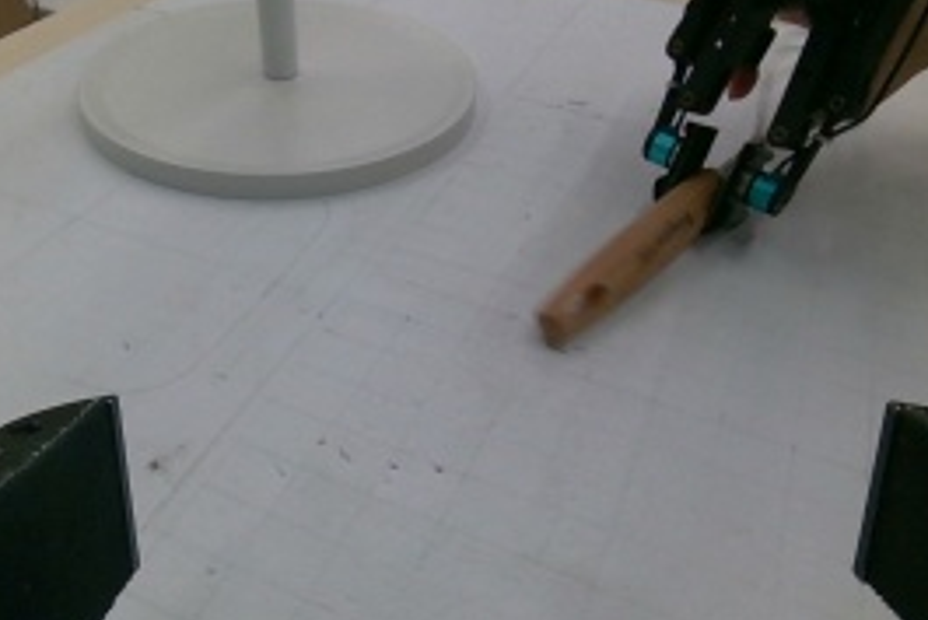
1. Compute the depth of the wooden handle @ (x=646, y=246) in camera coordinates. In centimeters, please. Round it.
About 30 cm.
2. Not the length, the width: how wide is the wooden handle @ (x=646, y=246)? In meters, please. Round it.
Just about 0.02 m.
